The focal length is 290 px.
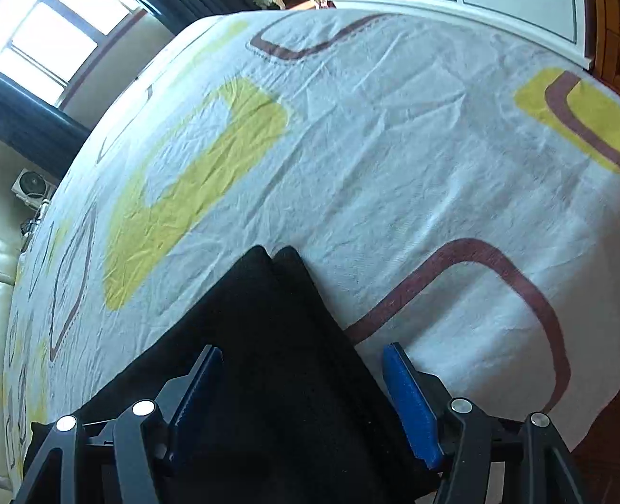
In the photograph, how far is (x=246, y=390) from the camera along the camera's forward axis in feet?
0.417

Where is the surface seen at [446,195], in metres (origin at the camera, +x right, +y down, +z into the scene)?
(0.061, -0.026, 0.119)

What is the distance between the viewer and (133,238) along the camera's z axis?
246mm

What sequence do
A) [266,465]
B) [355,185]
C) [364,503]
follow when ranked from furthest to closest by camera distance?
[355,185], [266,465], [364,503]

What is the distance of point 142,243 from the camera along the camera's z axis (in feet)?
0.765

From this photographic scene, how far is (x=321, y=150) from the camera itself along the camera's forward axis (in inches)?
6.63

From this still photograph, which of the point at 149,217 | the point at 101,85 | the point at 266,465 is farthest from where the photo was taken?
the point at 101,85

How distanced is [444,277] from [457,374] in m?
0.039

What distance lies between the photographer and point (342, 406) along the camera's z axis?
0.350 feet

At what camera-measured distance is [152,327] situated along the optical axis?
7.12 inches

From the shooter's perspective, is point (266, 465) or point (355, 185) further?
point (355, 185)

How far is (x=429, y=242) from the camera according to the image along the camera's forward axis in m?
0.116

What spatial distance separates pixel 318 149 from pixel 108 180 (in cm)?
42.4

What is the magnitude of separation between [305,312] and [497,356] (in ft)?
0.279

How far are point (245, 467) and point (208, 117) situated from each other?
304 mm

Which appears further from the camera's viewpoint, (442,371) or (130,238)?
(130,238)

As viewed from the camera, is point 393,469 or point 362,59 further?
point 362,59

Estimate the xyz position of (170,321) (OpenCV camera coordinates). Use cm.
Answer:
(-9.3, 4.5, 17.5)

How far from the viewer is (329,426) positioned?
0.104m

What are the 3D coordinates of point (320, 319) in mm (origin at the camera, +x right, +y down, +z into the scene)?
(5, 30, 127)

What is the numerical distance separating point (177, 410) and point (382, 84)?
20.7cm

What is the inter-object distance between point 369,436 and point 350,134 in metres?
0.157

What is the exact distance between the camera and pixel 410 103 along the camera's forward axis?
151mm
